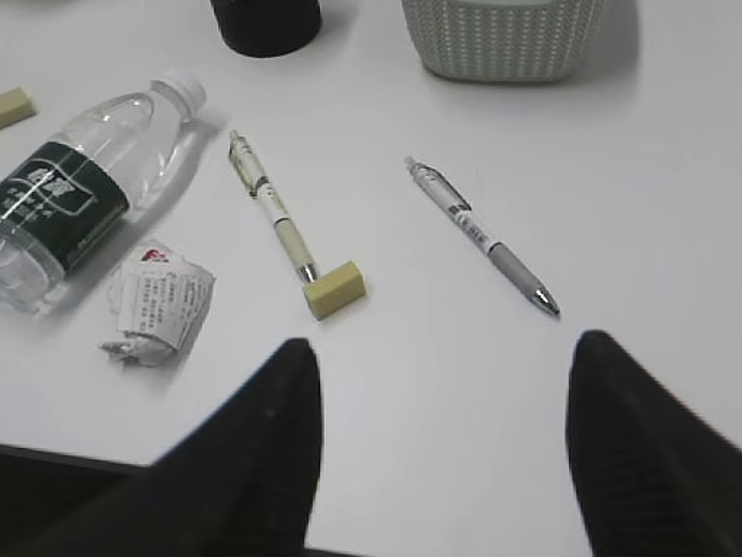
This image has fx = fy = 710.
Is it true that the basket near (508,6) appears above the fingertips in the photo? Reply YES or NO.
YES
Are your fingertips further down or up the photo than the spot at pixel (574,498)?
Up
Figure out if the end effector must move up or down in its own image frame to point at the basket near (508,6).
Up
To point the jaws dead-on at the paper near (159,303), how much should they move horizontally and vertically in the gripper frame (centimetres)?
14.4 centimeters left / 10.8 centimeters down
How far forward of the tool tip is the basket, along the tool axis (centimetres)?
Around 36.0 centimeters
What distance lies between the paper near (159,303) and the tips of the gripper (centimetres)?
Around 29.0 centimeters
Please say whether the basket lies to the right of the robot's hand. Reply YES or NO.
YES
